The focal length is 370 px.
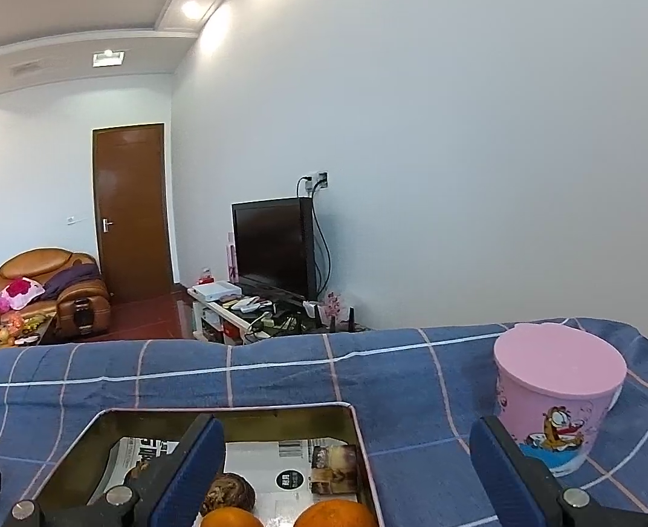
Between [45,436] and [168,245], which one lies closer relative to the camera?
[45,436]

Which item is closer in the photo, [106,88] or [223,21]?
[223,21]

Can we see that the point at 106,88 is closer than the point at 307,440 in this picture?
No

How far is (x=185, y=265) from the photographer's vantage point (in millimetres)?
3867

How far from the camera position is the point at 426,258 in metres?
1.231

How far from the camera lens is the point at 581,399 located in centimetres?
17.5

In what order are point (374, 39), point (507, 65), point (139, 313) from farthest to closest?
point (139, 313) → point (374, 39) → point (507, 65)

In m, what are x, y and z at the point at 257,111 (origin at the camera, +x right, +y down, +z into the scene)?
(-0.418, -0.958, 2.162)

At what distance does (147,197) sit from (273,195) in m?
2.654

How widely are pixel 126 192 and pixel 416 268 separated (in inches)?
148.29

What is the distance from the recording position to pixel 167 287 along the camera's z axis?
13.837ft

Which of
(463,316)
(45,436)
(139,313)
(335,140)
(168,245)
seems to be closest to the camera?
(45,436)

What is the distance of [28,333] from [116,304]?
2384mm

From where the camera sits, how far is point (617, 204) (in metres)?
0.681

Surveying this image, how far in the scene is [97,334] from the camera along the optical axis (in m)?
2.786

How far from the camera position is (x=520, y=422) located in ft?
0.680

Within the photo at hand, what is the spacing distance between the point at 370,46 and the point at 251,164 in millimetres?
1180

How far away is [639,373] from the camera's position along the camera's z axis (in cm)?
23.1

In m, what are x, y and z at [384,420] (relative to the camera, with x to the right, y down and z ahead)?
(0.049, 0.127, 0.280)

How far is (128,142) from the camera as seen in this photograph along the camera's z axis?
379.4 centimetres

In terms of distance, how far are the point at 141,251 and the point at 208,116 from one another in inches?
75.88

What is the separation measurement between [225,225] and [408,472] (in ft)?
8.722

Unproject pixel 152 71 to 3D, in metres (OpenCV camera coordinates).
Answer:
(-2.073, -2.396, 3.751)
